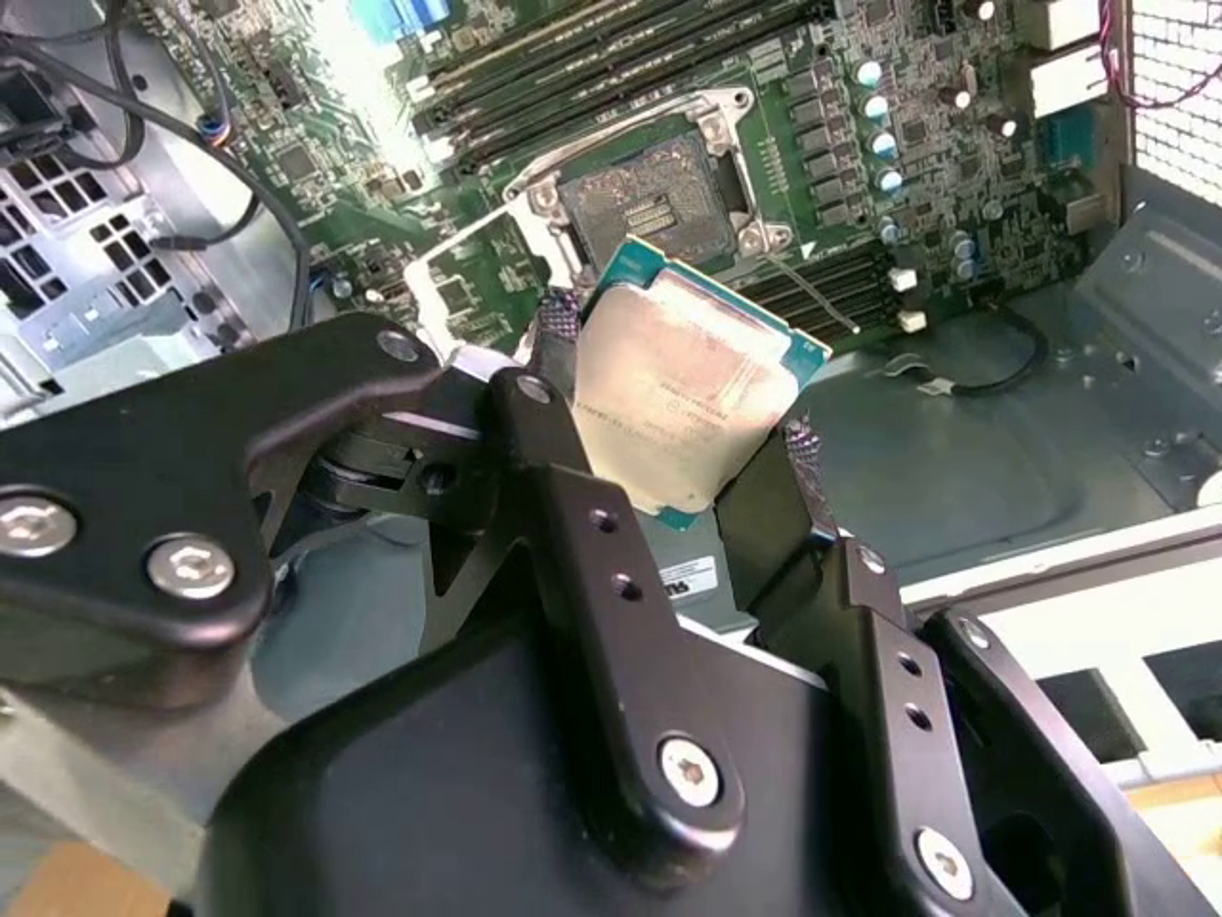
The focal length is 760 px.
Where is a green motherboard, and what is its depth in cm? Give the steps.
Position in the image: (842, 144)
Opposite edges: (260, 175), (1085, 175)
Size in pixels = 1085 - 260 = 825 px
Physical size ≈ 32.1 cm
Depth = focal length × physical size / size in pixels = 760 × 32.1 / 825 = 29.6 cm
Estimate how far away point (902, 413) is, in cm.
30.0
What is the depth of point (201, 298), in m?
0.343
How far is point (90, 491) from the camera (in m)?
0.064
